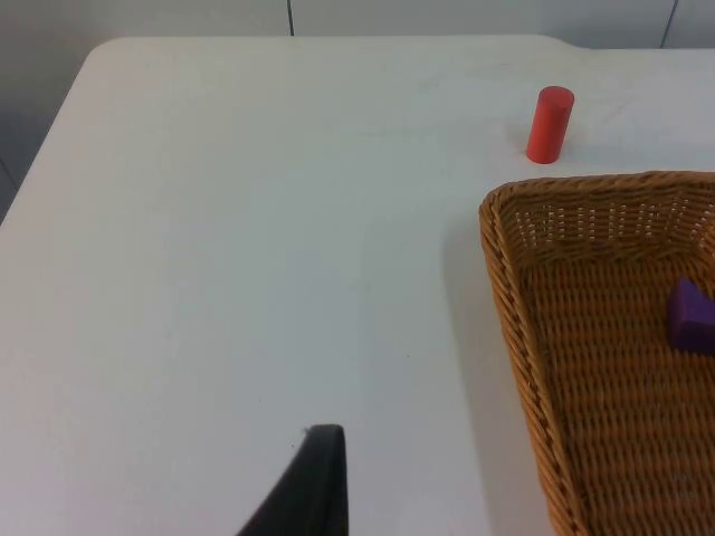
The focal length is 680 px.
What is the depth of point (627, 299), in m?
0.499
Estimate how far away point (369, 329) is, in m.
0.490
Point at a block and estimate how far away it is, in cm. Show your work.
Location: (693, 316)
Edges: (690, 280), (690, 352)
Size in the image = 352 − 280 = 72 px
Real size ≈ 4.8 cm
Distance from the camera = focal length × real size ÷ size in the image = 680 × 4.8 ÷ 72 = 45.3 cm
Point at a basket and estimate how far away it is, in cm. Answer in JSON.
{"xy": [525, 324], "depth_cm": 41.8}
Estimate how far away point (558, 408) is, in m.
0.442
